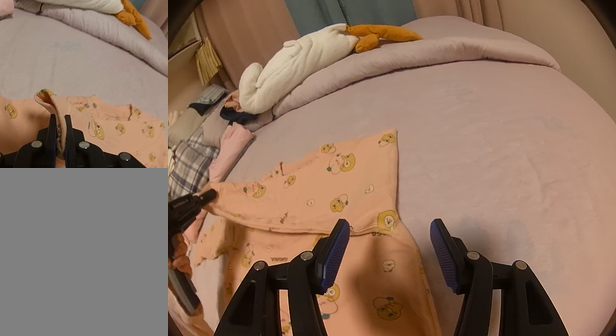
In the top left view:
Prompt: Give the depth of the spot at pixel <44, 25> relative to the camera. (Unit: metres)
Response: About 0.391 m.

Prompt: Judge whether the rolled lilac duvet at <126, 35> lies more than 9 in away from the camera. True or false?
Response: True.

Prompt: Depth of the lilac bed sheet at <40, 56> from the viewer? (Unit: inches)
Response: About 11.2 in.

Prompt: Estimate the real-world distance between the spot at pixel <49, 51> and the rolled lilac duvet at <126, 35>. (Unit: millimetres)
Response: About 330 mm.

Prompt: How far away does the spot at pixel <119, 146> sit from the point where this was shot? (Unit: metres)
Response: About 0.224 m.

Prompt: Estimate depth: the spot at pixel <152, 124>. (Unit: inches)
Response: About 12.0 in.

